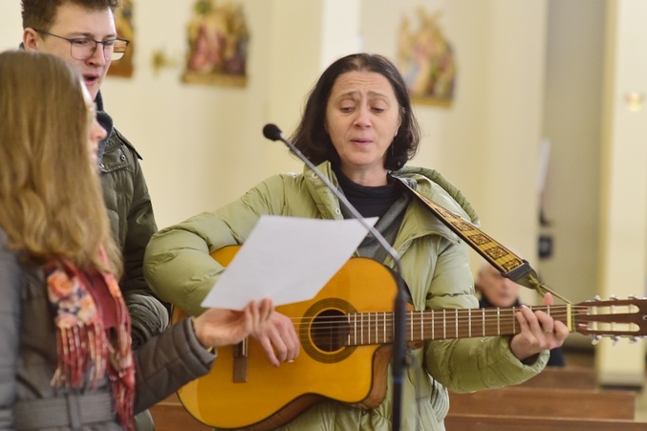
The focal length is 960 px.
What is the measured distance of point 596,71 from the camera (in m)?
12.0

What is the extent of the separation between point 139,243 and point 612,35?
8924mm

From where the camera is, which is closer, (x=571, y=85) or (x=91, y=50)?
(x=91, y=50)

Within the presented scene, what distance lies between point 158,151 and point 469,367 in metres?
7.40

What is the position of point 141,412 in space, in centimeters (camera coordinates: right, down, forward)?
(-47, 51, 247)

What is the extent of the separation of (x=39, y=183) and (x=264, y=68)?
27.9 ft

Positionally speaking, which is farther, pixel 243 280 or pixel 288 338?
pixel 288 338

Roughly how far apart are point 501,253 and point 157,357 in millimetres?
1199

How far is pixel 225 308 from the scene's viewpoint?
92.8 inches

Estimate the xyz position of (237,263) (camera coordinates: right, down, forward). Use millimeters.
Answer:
(-203, 113, 2271)

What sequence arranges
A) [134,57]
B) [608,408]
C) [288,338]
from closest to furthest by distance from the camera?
[288,338] < [608,408] < [134,57]

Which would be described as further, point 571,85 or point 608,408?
point 571,85

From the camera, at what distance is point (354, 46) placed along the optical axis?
9.15m

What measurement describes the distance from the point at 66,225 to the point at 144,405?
1.67 ft

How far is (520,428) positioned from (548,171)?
338 inches

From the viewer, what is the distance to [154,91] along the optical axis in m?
9.83

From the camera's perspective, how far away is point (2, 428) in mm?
1951

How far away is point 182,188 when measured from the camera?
10020mm

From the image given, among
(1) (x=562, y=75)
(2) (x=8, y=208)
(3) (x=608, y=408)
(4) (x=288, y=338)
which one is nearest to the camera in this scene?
(2) (x=8, y=208)

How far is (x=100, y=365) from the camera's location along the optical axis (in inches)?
83.2

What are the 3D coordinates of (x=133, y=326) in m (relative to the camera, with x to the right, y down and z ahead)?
(-0.56, 0.33, 2.84)

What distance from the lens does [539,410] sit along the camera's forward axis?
5097 mm

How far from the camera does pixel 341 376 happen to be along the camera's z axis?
111 inches
